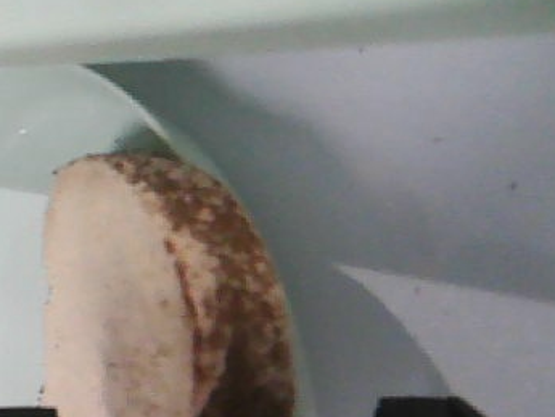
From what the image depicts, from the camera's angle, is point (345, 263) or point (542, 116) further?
point (345, 263)

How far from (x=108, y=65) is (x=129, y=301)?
9.4 cm

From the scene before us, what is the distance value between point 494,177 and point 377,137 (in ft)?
0.077

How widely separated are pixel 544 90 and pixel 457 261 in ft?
0.103

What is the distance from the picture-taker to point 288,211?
165 millimetres

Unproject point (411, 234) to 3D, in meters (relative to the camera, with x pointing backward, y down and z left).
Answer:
(-0.147, 0.005, -0.024)

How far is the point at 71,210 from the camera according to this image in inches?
6.35

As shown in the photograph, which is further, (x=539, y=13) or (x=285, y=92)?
(x=285, y=92)

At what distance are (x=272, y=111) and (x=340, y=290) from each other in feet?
0.131

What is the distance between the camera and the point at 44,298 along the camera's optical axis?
0.227m

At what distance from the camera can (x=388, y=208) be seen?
15.0cm

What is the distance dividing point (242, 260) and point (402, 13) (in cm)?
5.1

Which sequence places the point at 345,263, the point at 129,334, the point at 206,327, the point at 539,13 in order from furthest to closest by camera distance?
the point at 345,263
the point at 129,334
the point at 206,327
the point at 539,13

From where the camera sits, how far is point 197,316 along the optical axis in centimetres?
11.4

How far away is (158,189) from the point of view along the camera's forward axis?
0.131 m

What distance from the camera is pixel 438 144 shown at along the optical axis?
0.144 meters

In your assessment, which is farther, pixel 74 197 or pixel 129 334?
pixel 74 197

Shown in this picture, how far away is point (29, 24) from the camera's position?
0.420 ft

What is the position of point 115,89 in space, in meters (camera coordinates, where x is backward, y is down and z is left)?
(-0.170, -0.026, 0.035)

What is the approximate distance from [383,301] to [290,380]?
36mm

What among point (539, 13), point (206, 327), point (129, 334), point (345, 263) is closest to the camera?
point (539, 13)

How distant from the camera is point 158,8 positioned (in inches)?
4.16

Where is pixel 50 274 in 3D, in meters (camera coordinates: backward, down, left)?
(-0.175, 0.015, 0.051)
